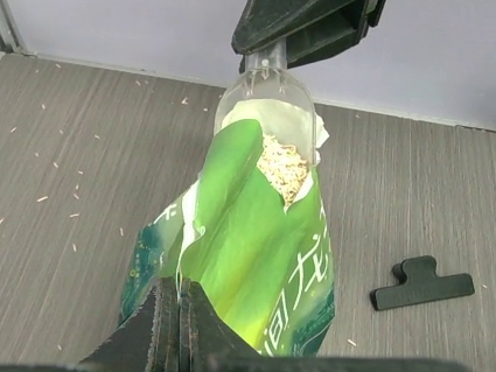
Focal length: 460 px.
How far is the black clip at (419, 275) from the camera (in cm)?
44.0
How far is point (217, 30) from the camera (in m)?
0.578
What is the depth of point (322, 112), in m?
0.572
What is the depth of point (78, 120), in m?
0.573
